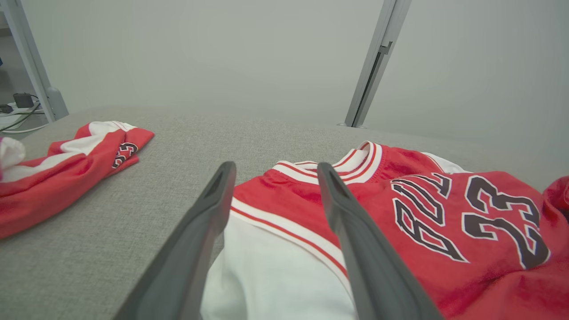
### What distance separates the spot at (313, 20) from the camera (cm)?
I'd estimate 57.5 cm.

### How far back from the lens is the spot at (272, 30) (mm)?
Maybe 591 mm.

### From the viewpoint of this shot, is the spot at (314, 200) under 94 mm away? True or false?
false

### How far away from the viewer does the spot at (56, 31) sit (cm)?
The camera is 59.3 cm from the spot at (56, 31).

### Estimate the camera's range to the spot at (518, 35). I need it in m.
0.575 m or so.

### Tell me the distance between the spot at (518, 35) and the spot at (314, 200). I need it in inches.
Around 32.6 in, point to point.

